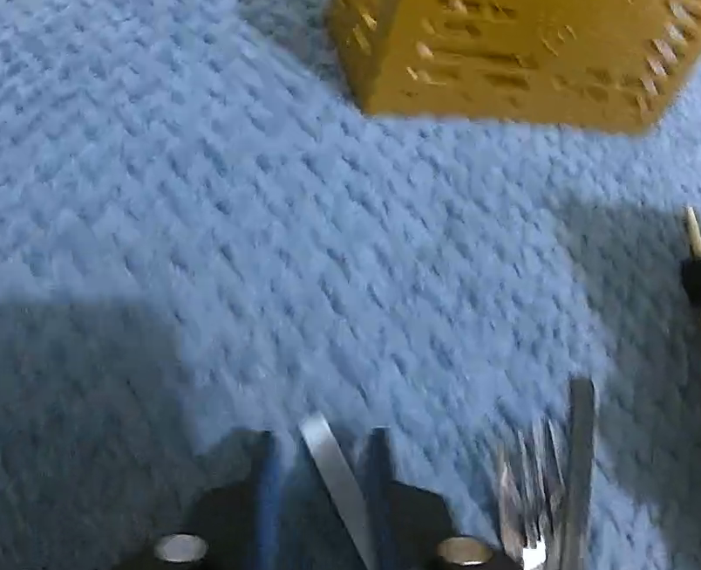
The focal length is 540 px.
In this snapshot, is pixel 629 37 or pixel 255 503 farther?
pixel 629 37

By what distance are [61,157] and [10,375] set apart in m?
0.08

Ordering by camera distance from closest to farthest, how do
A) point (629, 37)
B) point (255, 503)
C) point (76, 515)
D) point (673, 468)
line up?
point (255, 503) → point (76, 515) → point (673, 468) → point (629, 37)

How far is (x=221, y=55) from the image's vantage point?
0.670 feet

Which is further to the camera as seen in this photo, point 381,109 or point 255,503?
point 381,109

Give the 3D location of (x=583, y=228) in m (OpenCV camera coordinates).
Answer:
(0.090, -0.023, 0.195)

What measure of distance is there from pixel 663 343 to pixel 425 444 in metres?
0.10

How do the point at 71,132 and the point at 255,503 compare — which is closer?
the point at 255,503

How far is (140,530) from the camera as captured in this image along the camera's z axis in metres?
0.12

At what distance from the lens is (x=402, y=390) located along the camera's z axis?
0.15 m

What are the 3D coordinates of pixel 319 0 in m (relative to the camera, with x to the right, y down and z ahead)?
(-0.014, -0.141, 0.240)

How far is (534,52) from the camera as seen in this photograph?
0.18m

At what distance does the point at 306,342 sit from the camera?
0.15 meters

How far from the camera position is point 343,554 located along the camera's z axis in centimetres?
12.2

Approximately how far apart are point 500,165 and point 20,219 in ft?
0.57

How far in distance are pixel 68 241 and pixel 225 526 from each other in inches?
4.26

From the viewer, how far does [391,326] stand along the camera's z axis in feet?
0.52

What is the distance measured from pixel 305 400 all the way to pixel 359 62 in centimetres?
13.1

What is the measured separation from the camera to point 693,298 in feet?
0.62

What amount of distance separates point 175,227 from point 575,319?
134mm

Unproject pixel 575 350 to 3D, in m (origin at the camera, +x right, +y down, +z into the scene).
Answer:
(0.074, 0.021, 0.166)

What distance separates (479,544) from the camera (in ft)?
0.26

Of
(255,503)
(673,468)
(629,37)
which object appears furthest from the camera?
(629,37)
